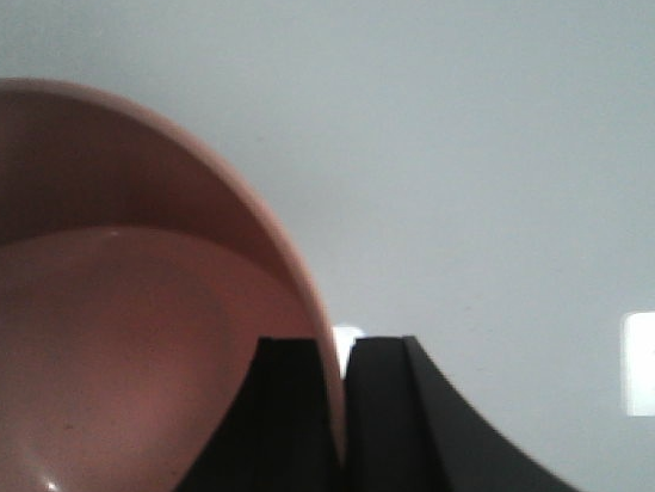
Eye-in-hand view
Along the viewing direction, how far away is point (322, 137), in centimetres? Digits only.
22.7
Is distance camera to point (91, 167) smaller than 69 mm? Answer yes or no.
No.
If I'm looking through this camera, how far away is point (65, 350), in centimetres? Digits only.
16.7
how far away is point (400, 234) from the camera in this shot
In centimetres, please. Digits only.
23.6
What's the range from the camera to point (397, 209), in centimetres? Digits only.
23.5
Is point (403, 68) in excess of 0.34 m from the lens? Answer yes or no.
No.
